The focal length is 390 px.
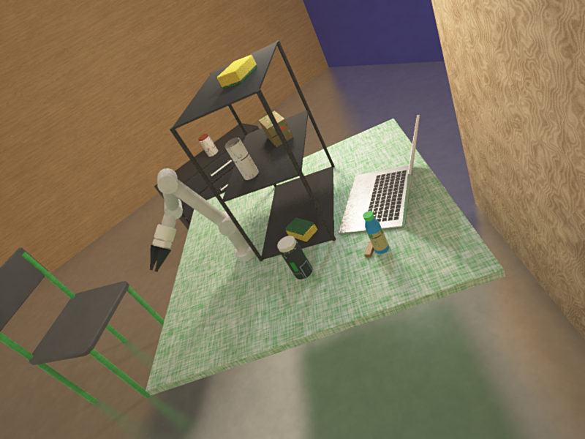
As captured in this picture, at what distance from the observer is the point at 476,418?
132.2cm

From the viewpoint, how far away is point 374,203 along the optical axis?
4.385 feet

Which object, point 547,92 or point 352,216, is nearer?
point 547,92

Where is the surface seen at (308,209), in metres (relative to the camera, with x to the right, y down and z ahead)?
(0.060, -0.038, 1.492)

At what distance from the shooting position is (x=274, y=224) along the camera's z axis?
4.974 feet

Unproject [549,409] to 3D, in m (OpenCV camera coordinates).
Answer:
(0.825, 0.609, 1.254)

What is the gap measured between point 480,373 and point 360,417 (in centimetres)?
47.5

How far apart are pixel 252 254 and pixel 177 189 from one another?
0.36m

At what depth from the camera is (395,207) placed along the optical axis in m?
1.27

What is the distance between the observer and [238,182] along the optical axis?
1288 mm

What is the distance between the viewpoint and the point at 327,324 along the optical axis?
104.9cm

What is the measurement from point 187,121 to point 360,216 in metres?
0.63

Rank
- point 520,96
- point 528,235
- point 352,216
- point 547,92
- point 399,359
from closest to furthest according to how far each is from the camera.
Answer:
point 547,92 → point 520,96 → point 352,216 → point 528,235 → point 399,359

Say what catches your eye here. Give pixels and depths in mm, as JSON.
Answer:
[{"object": "can", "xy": [241, 159], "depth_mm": 1216}, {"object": "sponge", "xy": [237, 72], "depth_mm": 1121}, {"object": "laptop", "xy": [380, 197], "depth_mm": 1346}, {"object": "bottle", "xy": [375, 233], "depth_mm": 1111}]

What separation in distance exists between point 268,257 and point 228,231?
0.549 ft

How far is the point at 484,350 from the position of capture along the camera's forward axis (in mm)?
1479

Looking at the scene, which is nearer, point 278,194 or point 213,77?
point 213,77

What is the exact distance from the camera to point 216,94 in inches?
45.78
